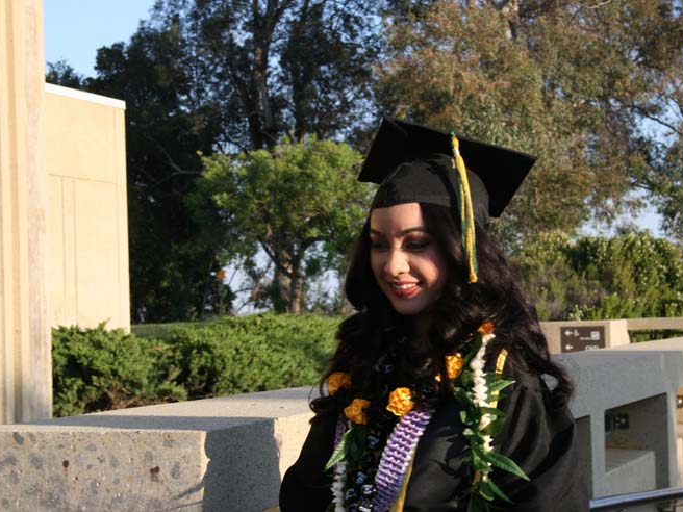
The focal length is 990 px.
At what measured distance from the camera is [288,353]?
28.5 ft

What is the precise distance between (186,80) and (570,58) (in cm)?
1320

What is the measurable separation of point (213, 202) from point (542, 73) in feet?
31.0

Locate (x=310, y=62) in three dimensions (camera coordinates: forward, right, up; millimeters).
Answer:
(32022, -991, 6228)

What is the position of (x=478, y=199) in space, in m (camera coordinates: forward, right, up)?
(2.34, 0.32, 0.13)

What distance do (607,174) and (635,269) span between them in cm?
1232

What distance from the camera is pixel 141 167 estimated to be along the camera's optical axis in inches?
1309

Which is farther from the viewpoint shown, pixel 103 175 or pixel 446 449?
pixel 103 175

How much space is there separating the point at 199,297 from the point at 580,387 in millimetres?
28257

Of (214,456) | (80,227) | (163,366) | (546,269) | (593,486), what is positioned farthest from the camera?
(546,269)

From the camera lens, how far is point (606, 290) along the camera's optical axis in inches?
597

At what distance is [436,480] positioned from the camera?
6.98ft

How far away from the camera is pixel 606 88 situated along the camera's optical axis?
28292 mm

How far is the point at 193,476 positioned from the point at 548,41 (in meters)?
24.9

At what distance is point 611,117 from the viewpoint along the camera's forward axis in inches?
1195

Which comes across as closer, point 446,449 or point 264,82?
point 446,449

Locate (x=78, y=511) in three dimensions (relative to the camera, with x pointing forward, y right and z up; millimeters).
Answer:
(2703, -718, -698)

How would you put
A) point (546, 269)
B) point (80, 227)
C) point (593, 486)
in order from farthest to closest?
point (546, 269) > point (80, 227) > point (593, 486)

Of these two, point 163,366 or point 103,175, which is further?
point 103,175

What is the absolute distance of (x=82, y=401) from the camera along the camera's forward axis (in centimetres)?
723

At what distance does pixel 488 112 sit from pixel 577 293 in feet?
26.3

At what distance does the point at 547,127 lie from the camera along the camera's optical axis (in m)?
23.7

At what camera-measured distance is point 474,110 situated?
22.1 m
